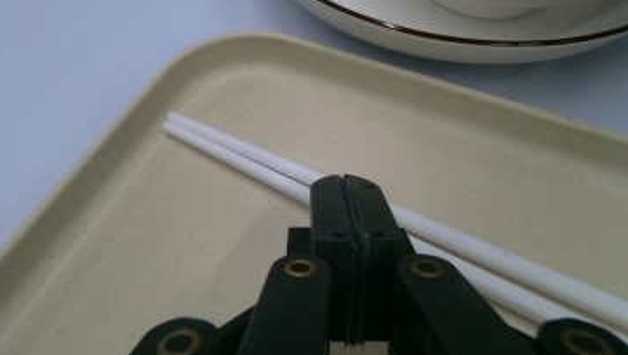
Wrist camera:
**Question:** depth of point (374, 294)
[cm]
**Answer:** about 7.2 centimetres

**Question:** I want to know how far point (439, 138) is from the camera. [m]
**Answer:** about 0.129 metres

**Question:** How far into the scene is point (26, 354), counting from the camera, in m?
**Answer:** about 0.097 metres

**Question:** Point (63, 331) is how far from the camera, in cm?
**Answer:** about 10.0 centimetres

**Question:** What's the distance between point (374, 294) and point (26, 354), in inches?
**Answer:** about 3.8 inches

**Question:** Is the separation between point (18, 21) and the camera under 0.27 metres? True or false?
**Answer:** true

